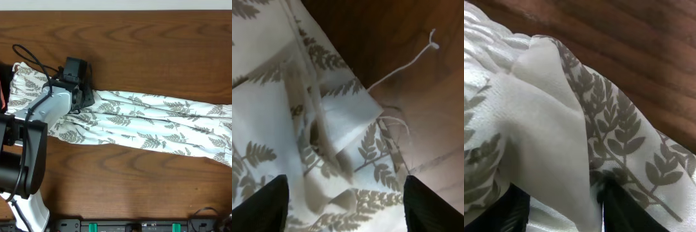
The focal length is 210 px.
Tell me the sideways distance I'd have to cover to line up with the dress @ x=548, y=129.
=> left: 0.004m
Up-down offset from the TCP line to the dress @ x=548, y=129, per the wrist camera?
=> up: 0.034m
